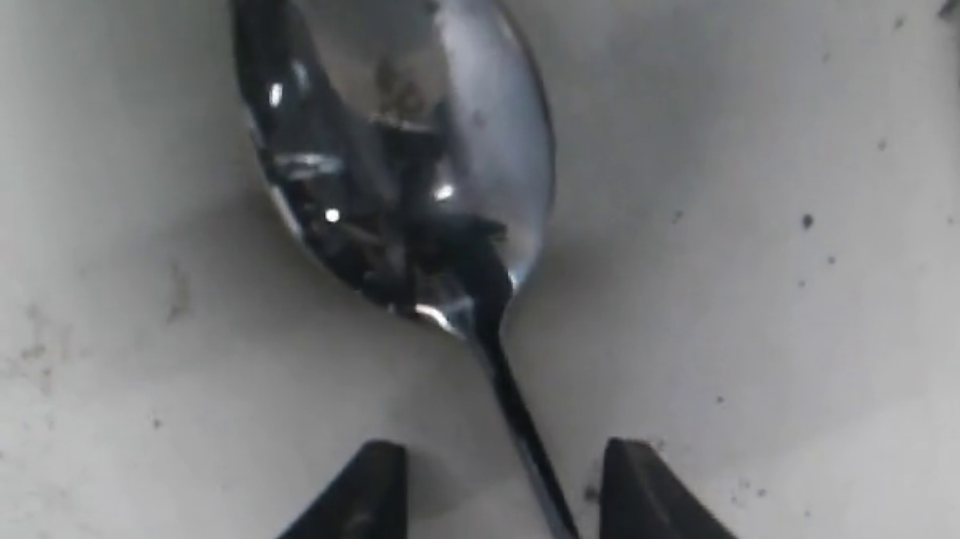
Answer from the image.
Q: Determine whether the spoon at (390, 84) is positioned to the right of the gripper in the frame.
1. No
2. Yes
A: 1
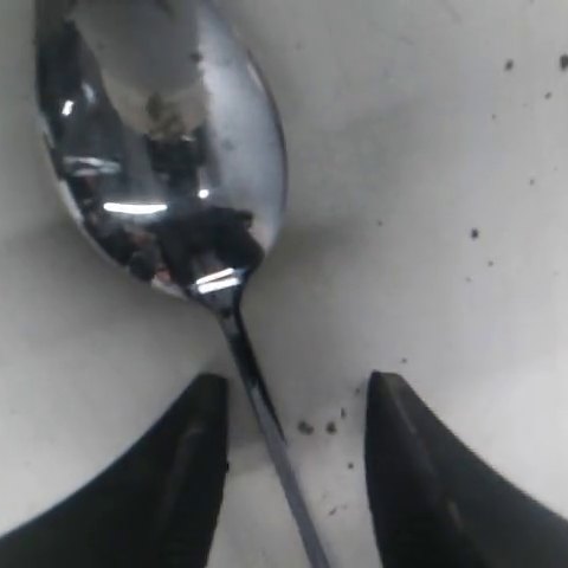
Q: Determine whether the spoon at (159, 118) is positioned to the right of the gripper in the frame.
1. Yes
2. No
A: 2
